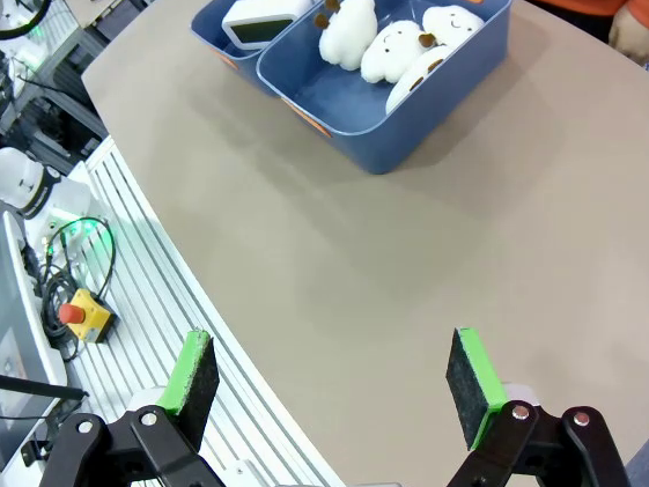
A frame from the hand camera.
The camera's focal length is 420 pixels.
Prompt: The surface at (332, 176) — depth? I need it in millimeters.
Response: ~489mm.

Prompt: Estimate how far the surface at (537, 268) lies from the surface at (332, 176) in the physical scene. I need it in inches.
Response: ~9.9in.

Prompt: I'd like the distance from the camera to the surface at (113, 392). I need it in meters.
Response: ~0.691m.

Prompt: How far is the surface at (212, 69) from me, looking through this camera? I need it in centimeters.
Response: ~64.4cm.

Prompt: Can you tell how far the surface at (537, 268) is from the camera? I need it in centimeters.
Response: ~37.5cm.

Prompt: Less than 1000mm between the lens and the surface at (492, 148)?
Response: Yes.

